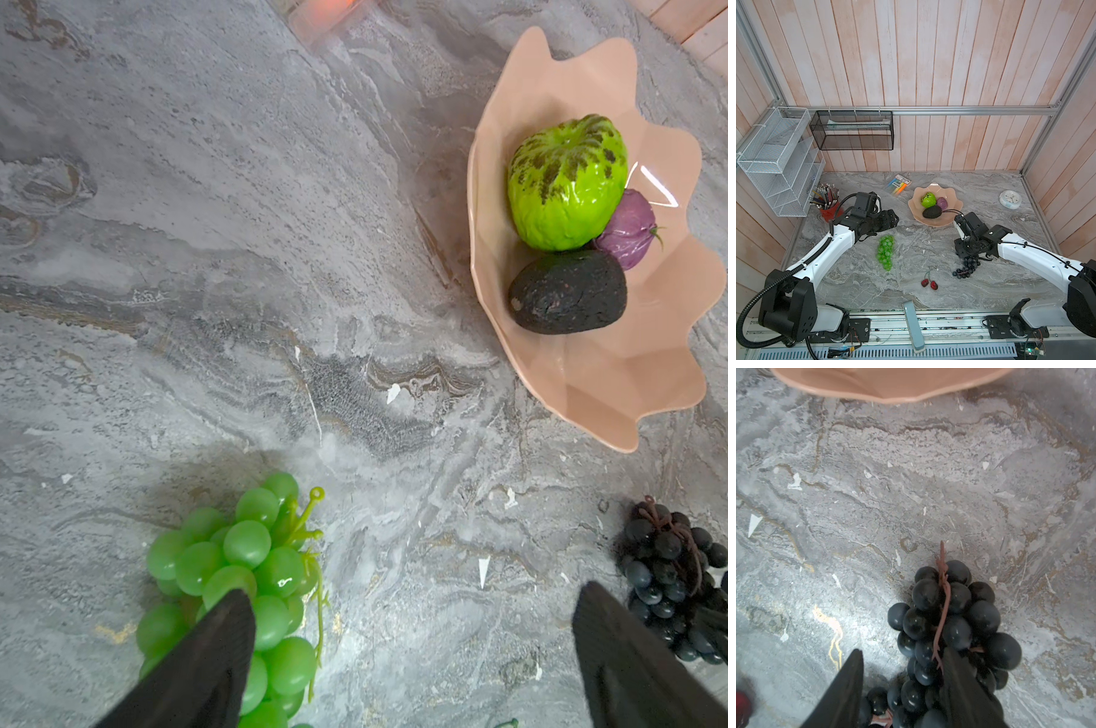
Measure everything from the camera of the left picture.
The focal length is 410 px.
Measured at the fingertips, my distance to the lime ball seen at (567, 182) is 0.231m.
